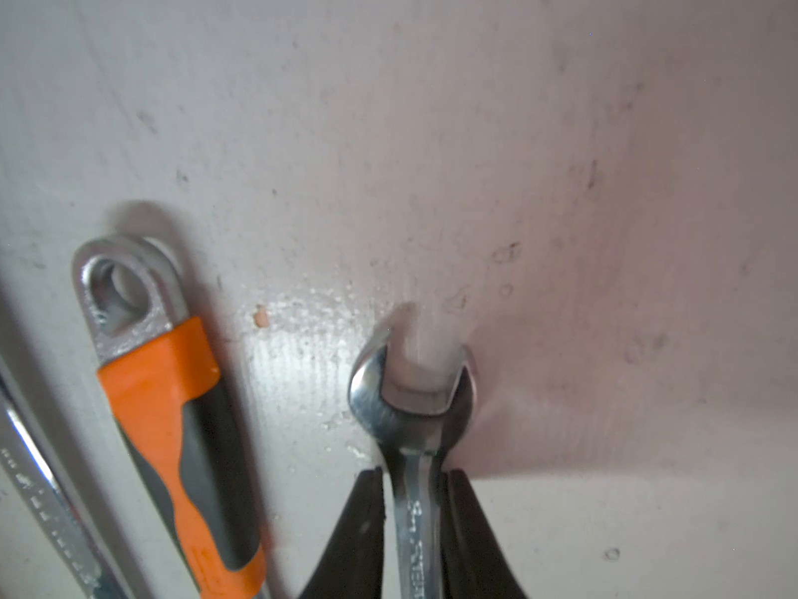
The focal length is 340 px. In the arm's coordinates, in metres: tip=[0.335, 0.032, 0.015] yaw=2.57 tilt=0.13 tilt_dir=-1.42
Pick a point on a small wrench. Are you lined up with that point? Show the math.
Small wrench: pixel (412, 395)
Where the gripper would land: (423, 490)
Gap right in the picture ≈ -0.003 m
Gap up in the picture ≈ 0.028 m
Picture right, in the arm's axes = (cos(yaw), sin(yaw)) = (cos(2.57), sin(2.57)) = (-0.841, 0.541)
Picture up, in the arm's axes = (-sin(yaw), cos(yaw)) = (-0.541, -0.841)
Move = gap right × picture right + gap up × picture up = -0.003 × (-0.841, 0.541) + 0.028 × (-0.541, -0.841) = (-0.013, -0.025) m
Target = tip + move = (0.335, 0.032) + (-0.013, -0.025) = (0.322, 0.007) m
Length of the move = √((-0.013)² + (-0.025)²) = 0.028 m
Lined up (within 0.02 m)? 0.028 ≥ 0.02, so no
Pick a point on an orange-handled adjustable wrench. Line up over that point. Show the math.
Orange-handled adjustable wrench: pixel (174, 440)
Where the gripper would land: (423, 490)
Gap right in the picture ≈ -0.065 m
Gap up in the picture ≈ 0.018 m
Picture right, in the arm's axes = (cos(yaw), sin(yaw)) = (cos(2.57), sin(2.57)) = (-0.841, 0.541)
Picture up, in the arm's axes = (-sin(yaw), cos(yaw)) = (-0.541, -0.841)
Move = gap right × picture right + gap up × picture up = -0.065 × (-0.841, 0.541) + 0.018 × (-0.541, -0.841) = (0.045, -0.050) m
Target = tip + move = (0.335, 0.032) + (0.045, -0.050) = (0.380, -0.018) m
Length of the move = √(0.045² + (-0.050)²) = 0.067 m
Lined up already (within 0.02 m)? 0.067 ≥ 0.02, so no
